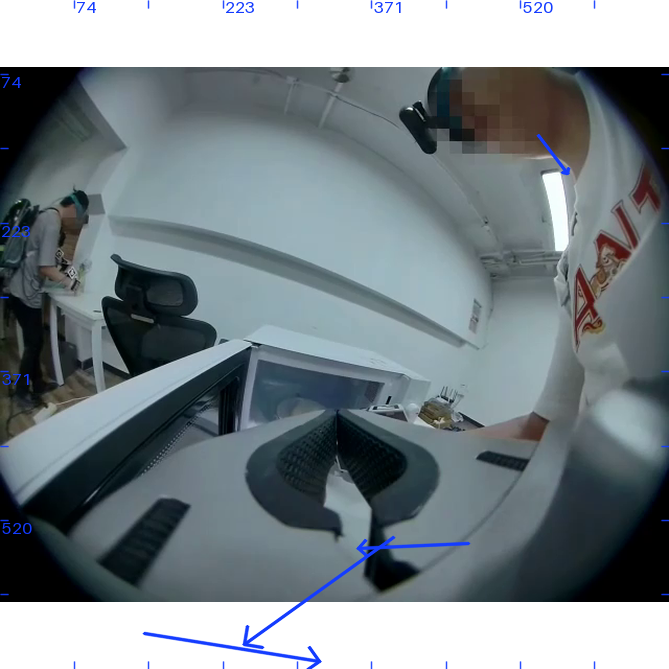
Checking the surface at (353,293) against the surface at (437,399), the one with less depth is the surface at (353,293).
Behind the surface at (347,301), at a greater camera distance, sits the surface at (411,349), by 0.41 m.
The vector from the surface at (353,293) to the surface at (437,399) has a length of 2.20 m.
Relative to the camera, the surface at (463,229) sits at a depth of 1.76 m.
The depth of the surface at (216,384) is 0.15 m.
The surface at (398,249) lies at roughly 1.44 m from the camera.
